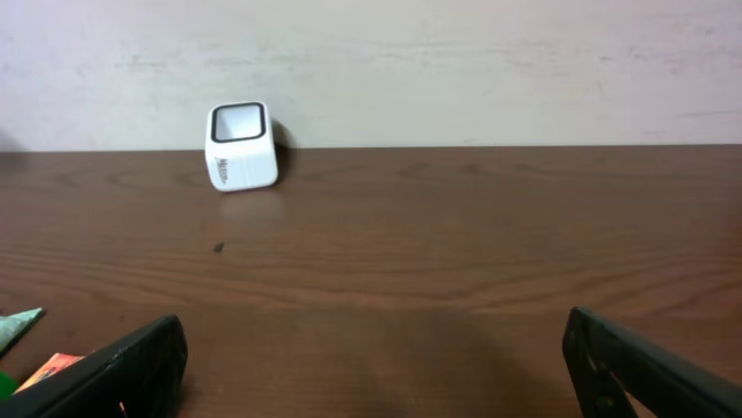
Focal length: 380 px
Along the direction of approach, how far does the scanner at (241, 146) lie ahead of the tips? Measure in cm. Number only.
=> 39.0
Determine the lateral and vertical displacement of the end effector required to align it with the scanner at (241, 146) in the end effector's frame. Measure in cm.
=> left by 16.2 and down by 5.6
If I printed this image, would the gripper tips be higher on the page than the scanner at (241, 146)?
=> no
